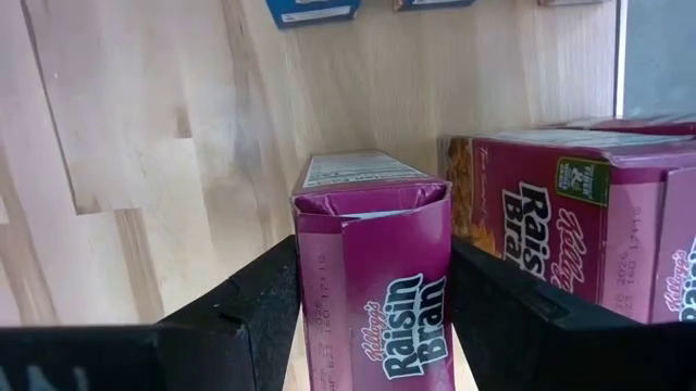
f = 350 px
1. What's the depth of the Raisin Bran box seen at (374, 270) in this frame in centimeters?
The camera is 9 cm from the Raisin Bran box seen at (374, 270).
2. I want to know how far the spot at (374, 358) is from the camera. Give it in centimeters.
The depth is 9 cm.
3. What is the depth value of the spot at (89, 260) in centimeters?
The camera is 25 cm from the spot at (89, 260).
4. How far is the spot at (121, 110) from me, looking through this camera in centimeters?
Its depth is about 23 cm.
